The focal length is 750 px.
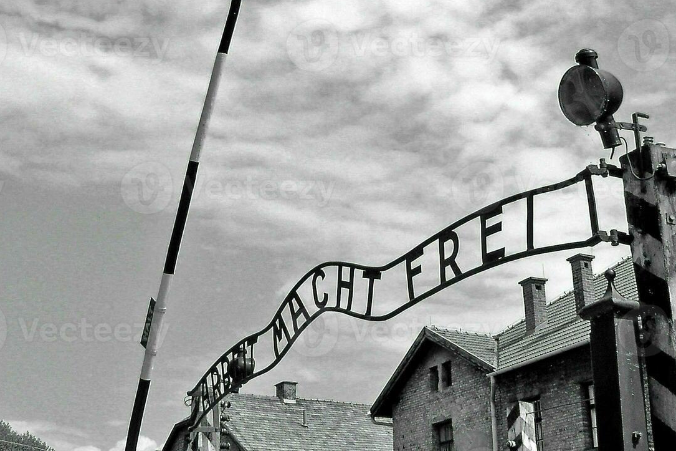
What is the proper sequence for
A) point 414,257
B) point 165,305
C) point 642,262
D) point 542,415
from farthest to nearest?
point 542,415, point 165,305, point 414,257, point 642,262

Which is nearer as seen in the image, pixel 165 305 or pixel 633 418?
pixel 633 418

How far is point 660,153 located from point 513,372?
54.6 ft

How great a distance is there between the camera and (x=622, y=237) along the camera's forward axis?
374 cm

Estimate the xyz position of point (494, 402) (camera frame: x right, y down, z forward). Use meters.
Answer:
(4.14, 4.67, 19.78)

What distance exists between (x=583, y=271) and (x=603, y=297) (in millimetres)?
17580

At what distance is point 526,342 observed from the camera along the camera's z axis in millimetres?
20717

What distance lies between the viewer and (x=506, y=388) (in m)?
19.7

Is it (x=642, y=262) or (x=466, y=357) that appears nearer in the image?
(x=642, y=262)

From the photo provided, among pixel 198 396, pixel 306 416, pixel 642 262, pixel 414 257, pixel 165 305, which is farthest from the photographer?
pixel 306 416

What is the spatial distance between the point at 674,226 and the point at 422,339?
1964 cm

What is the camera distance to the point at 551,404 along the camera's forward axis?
18.1 meters

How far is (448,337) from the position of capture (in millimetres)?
22218

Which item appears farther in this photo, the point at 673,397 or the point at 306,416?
the point at 306,416

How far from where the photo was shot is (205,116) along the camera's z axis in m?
6.55

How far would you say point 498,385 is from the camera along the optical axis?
1995 cm

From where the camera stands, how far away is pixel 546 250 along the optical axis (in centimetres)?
429

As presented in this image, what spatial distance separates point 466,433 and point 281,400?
45.2ft

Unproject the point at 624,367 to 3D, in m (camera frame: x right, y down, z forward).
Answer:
(1.20, 0.59, 3.10)

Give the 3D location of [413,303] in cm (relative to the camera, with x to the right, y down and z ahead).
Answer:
(54, 56, 540)

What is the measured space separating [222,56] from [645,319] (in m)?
4.37

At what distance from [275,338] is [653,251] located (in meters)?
4.82

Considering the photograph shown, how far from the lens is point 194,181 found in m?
6.30
